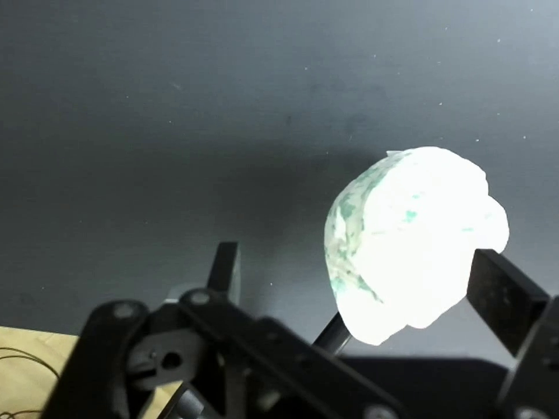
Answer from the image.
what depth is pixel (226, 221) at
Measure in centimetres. about 49.0cm
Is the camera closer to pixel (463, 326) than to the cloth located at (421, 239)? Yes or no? no
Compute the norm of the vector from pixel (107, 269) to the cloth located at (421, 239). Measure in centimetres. about 41.0cm
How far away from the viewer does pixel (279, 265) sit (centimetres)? about 51.4cm
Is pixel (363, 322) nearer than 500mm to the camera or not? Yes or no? yes
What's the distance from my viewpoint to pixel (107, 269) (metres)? about 0.529m
